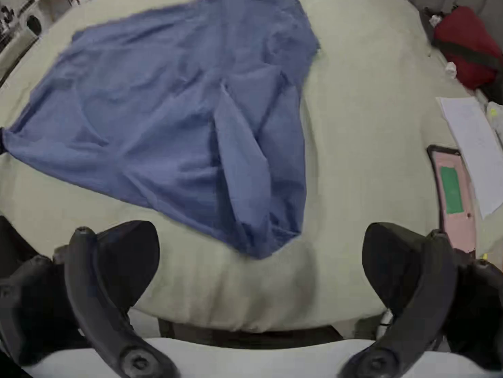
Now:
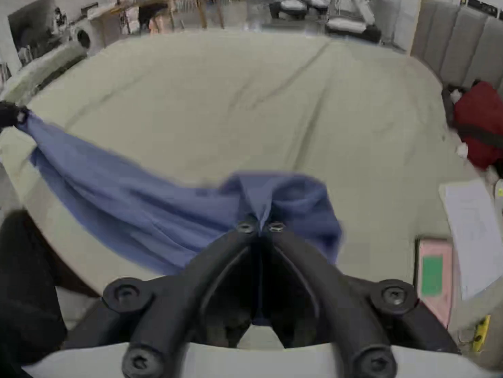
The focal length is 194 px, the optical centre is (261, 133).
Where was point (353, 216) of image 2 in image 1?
[356, 124]
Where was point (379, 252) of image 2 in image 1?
[394, 164]
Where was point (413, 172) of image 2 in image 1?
[407, 83]
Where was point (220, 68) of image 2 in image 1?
[178, 2]
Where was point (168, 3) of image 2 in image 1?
out of view
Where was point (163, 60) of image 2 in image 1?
[115, 10]
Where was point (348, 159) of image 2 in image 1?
[337, 67]
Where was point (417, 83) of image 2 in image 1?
[393, 8]
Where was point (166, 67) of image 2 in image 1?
[119, 15]
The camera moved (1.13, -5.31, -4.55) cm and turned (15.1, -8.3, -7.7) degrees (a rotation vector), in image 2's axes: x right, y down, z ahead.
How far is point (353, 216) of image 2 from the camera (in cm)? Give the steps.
In image 1: (356, 124)
Lens distortion: too large to triangulate
Depth ≈ 22.9 cm
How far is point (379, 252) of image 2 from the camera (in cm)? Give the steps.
In image 1: (394, 164)
Lens distortion: too large to triangulate
Depth ≈ 18.7 cm
